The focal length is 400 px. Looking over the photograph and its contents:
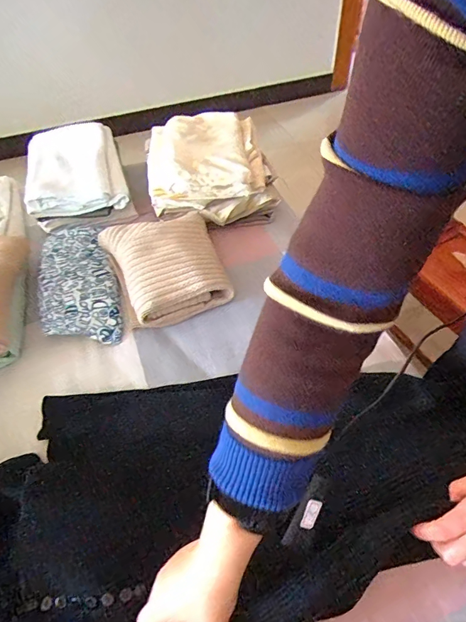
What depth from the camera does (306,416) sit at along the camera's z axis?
0.977ft

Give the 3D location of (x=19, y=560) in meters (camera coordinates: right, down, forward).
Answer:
(-0.231, 0.270, 0.430)

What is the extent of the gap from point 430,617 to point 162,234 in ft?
2.102

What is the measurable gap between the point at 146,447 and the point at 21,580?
0.594ft

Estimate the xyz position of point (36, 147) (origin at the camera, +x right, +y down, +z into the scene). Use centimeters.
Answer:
(-40.5, -33.8, 82.1)

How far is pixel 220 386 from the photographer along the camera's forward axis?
563 millimetres

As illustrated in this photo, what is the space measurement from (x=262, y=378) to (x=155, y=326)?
38.1 centimetres

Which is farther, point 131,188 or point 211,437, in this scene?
point 131,188

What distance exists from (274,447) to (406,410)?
35.1cm

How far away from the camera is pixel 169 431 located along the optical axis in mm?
525

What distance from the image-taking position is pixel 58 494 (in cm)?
47.3

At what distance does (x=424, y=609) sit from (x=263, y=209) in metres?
0.658

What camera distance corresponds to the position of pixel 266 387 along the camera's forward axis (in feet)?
0.968

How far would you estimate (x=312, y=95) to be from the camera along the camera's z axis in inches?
86.39

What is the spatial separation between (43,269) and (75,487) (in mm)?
380

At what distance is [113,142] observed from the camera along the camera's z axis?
0.901m

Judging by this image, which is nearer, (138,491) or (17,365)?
(138,491)

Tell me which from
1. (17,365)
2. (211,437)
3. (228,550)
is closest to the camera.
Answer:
(228,550)

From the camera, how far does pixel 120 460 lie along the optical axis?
1.650 ft

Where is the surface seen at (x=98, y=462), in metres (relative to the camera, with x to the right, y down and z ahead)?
(-0.168, 0.190, 0.499)

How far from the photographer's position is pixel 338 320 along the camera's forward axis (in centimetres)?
27.8

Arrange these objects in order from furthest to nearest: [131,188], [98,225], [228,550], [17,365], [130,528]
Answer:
[131,188], [98,225], [17,365], [130,528], [228,550]

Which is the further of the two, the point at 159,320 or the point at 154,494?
the point at 159,320
